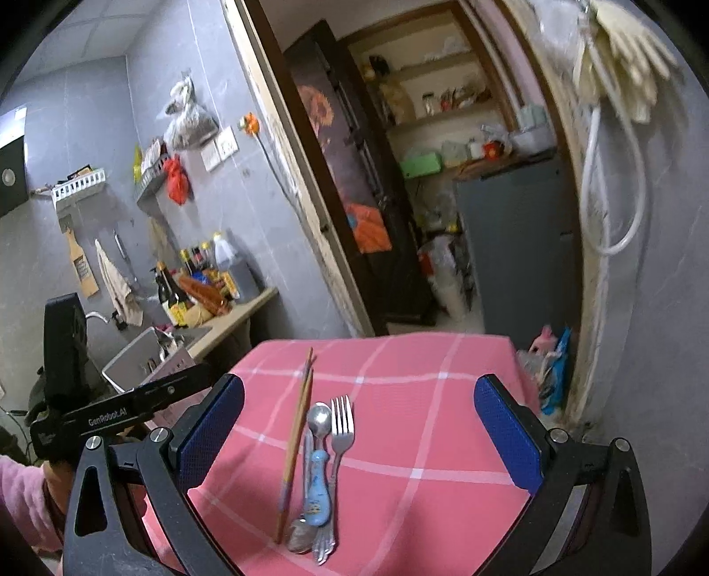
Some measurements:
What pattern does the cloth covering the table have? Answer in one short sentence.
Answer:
It has pale lines crossing a pink background to form large checks.
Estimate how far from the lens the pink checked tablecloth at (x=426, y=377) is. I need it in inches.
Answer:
10.6 inches.
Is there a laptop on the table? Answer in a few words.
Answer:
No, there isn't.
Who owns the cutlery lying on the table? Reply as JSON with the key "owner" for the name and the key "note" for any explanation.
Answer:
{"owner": null, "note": "The photo does not show who owns the cutlery, so I can't tell."}
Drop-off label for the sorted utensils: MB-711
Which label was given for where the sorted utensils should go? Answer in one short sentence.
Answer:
The sorted utensils should go to MB-711.
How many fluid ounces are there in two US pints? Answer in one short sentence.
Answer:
Two US pints equal 32 US fluid ounces.
